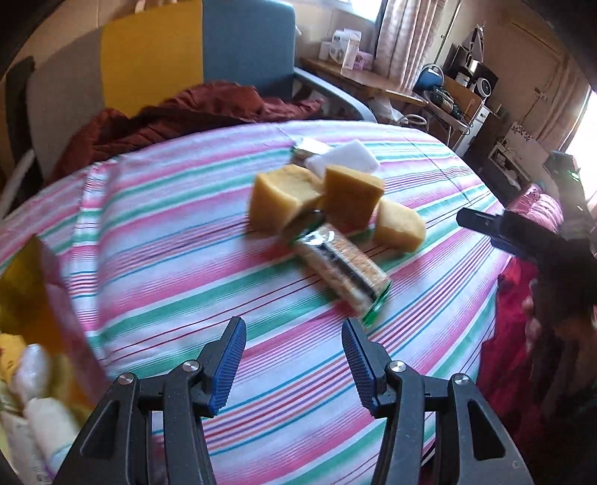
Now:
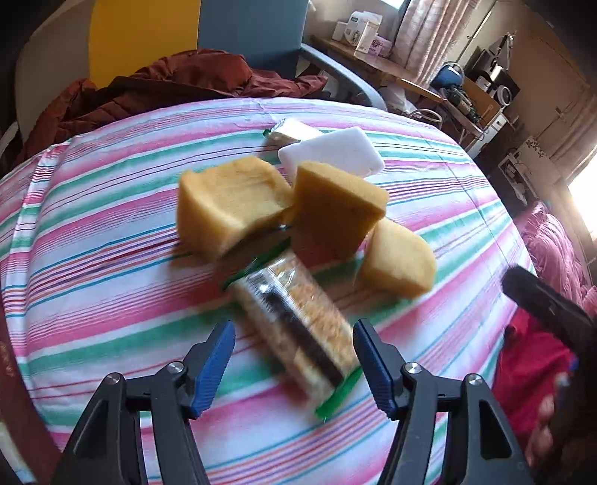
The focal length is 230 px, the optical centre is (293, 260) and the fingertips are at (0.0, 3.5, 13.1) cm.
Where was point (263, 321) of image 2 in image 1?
[319, 261]
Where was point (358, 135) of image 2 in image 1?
[358, 146]
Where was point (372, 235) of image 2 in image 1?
[378, 208]
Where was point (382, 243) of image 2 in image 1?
[385, 210]
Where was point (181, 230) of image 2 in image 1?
[253, 213]
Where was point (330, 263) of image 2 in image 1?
[352, 232]
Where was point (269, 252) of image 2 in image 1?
[313, 223]
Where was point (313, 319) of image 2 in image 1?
[350, 259]
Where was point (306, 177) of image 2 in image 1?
[331, 174]
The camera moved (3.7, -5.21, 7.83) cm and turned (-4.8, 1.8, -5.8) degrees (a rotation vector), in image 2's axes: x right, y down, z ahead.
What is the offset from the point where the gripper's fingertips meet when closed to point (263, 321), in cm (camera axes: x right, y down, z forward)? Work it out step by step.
Match in image 1: (319, 261)
Lens distortion: small
With the camera's turn undone = (319, 261) rotated by (4.8, -1.8, 5.8) degrees = (313, 244)
Shift in y = 244 - 321 = -77 px
Pixels from centre = 244 - 260 = -16 px
Depth = (focal length × move down - pixels from centre × move ahead) / shift = (230 × (-5.21) - (-16) × 7.83) / (-77) = (-1198.3 - (-125.28)) / (-77) = -1073.02 / (-77) = 13.9 cm
Right of the camera = (x - centre x) × depth / focal length = (263 - 293) × 13.9 / 230 = -1.8 cm
Down from the camera = (y - centre y) × depth / focal length = (321 - 260) × 13.9 / 230 = 3.7 cm
From the fingertips = (right, down, depth) - fingertips = (-1.8, 3.7, 13.9) - (0.0, 3.5, 13.1) = (-1.8, 0.2, 0.8) cm
Between the fingers? maybe
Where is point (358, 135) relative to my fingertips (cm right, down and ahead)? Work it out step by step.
Match in image 1: (358, 146)
Lens distortion: too large to triangulate
Depth ≈ 20.9 cm
Right of the camera ≈ 6.8 cm
Down from the camera ≈ -13.2 cm
From the fingertips = (right, down, depth) - fingertips = (6.8, -13.2, 20.9) - (0.0, 3.5, 13.1) = (6.8, -16.7, 7.8) cm
Between the fingers? no
